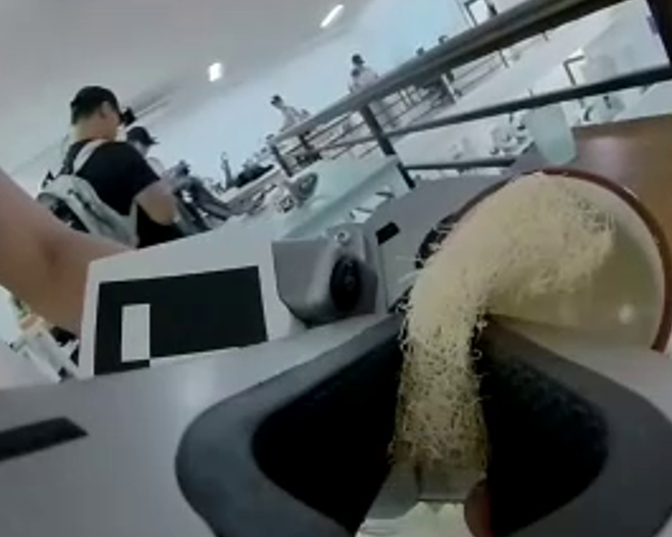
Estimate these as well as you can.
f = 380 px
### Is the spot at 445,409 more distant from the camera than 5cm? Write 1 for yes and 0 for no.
1

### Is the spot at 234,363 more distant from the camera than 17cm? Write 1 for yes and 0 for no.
0

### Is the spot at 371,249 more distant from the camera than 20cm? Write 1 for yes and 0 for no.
0

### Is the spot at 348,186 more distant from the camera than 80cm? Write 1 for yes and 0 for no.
1

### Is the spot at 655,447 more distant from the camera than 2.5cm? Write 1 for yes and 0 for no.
1

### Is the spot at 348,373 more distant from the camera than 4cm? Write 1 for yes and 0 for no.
1

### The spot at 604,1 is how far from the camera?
44.8cm

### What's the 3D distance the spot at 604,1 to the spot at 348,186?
101.1cm

